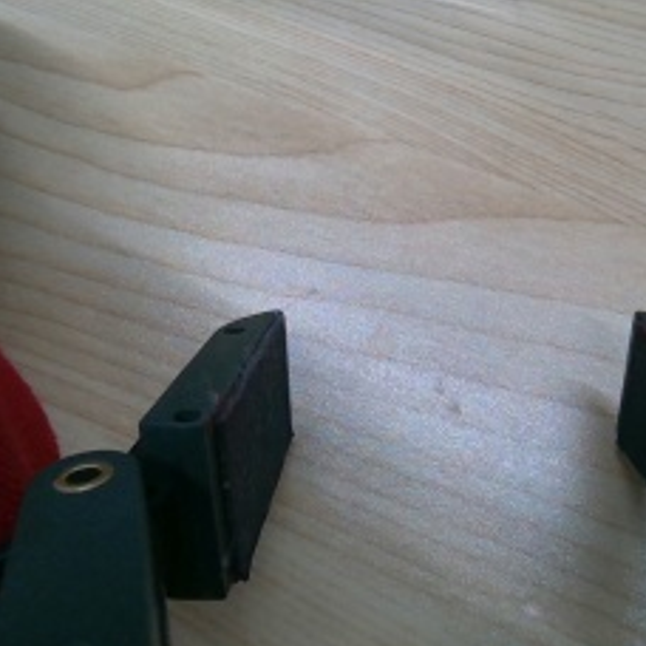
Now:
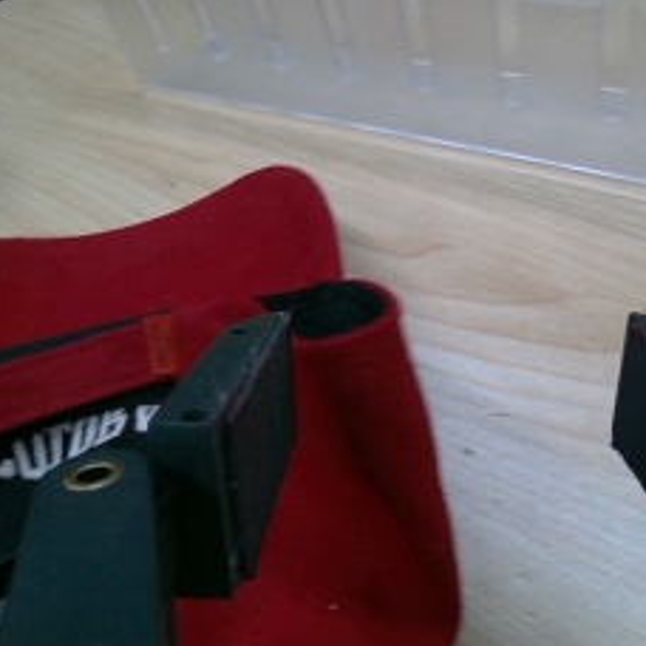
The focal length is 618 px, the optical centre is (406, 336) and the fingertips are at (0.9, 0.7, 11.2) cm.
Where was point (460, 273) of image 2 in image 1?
[204, 112]
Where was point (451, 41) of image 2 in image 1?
out of view
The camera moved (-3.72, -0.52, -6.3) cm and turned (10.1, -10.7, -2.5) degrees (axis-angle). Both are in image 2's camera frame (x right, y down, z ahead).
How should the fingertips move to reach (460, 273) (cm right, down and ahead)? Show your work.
In image 1: (204, 112)
Lens distortion: small
Corrected for the turn = (204, 112) rotated by (-10.1, 10.7, 2.5) degrees = (339, 230)
Shift in x = 339 - 460 = -121 px
Pixels from centre = 339 - 406 = -67 px
Depth = (focal length * move right - pixels from centre * move ahead) / shift = (618 * (-3.72) - (-67) * (-6.3)) / (-121) = (-2298.96 - 422.1) / (-121) = -2721.06 / (-121) = 22.5 cm
Right of the camera = (x - centre x) * depth / focal length = (460 - 406) * 22.5 / 618 = 2.0 cm
Down from the camera = (y - centre y) * depth / focal length = (273 - 336) * 22.5 / 618 = -2.3 cm
From the fingertips = (right, down, depth) - fingertips = (2.0, -2.3, 22.5) - (0.9, 0.7, 11.2) = (1.1, -3.0, 11.3) cm
Would the fingertips close on that exact spot? no
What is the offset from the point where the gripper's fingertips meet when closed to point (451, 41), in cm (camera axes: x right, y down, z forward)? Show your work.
In image 1: out of view, so can't triangulate
Estimated depth ≈ 23.5 cm
Right of the camera = (x - centre x) * depth / focal length = (451 - 406) * 23.5 / 618 = 1.7 cm
Down from the camera = (y - centre y) * depth / focal length = (41 - 336) * 23.5 / 618 = -11.2 cm
From the fingertips = (right, down, depth) - fingertips = (1.7, -11.2, 23.5) - (0.9, 0.7, 11.2) = (0.8, -11.9, 12.3) cm
Would the fingertips close on that exact spot? no
